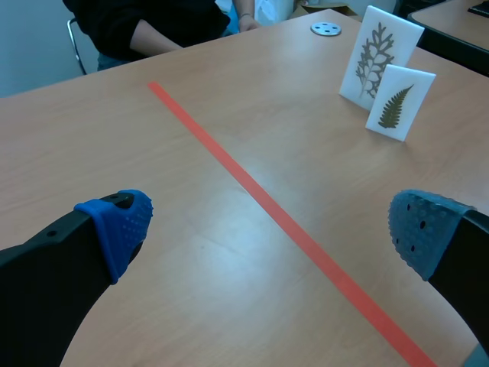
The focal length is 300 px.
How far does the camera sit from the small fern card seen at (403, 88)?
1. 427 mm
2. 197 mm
1
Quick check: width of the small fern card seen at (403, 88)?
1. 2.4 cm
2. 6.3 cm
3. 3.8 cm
2
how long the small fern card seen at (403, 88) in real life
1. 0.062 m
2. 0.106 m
2
